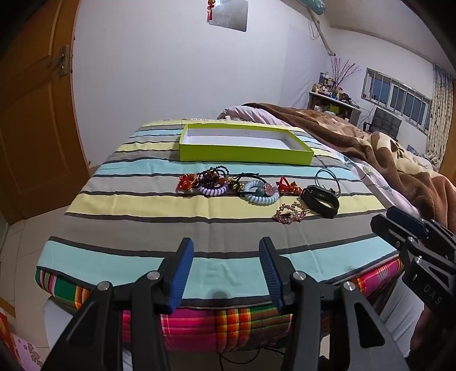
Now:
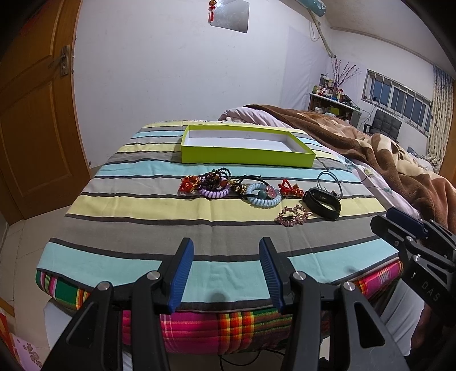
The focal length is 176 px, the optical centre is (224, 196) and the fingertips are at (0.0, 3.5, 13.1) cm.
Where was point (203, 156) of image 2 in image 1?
[201, 154]
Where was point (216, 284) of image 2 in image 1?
[213, 280]
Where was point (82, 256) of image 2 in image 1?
[81, 254]
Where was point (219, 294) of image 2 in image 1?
[218, 292]
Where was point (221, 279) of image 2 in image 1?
[218, 276]
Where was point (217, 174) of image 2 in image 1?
[215, 172]
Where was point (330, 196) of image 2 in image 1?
[328, 193]
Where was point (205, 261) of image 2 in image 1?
[202, 258]
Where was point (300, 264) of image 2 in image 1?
[298, 262]
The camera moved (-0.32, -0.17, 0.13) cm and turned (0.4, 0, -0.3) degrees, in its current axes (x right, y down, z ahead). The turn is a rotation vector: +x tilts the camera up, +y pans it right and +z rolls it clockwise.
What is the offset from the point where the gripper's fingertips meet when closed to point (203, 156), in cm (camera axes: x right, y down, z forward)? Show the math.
Same point in image 1: (201, 154)
Lens distortion: small
Without the rotation = (201, 154) rotated by (-0.4, 0, 0.3) degrees = (201, 155)
Shift in x = 201 - 203 = -2 px, too small to triangulate
Depth: about 31.5 cm
Right of the camera: about -3.9 cm
Down from the camera: about -7.3 cm
Offset = (right, down, depth) - fingertips = (-3.9, -7.3, 31.5) - (0.0, 3.5, 13.1) = (-3.9, -10.8, 18.4) cm
If I closed now, would that point be between the fingertips? no
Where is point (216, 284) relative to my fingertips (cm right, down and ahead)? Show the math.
Same point in image 1: (213, 280)
Lens distortion: small
Without the rotation = (213, 280) rotated by (-0.4, 0, 0.3) degrees = (213, 281)
Shift in x = 213 - 216 = -3 px, too small to triangulate
Depth: about 14.5 cm
Right of the camera: about -0.8 cm
Down from the camera: about 8.0 cm
Offset = (right, down, depth) - fingertips = (-0.8, 8.0, 14.5) - (0.0, 3.5, 13.1) = (-0.8, 4.5, 1.4) cm
If I closed now, would that point be between the fingertips? no
